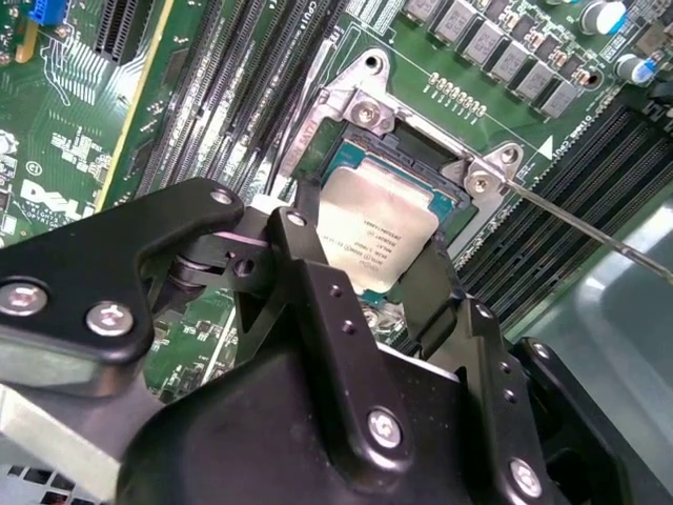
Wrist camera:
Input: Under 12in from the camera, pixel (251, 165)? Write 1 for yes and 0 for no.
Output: 1
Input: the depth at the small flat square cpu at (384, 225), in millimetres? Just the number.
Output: 144
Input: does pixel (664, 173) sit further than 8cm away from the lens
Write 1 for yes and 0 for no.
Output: 1
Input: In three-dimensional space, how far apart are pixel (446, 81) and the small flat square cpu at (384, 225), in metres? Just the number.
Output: 0.050
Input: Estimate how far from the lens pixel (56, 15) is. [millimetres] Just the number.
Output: 114
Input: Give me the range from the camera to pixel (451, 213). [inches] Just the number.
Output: 5.9
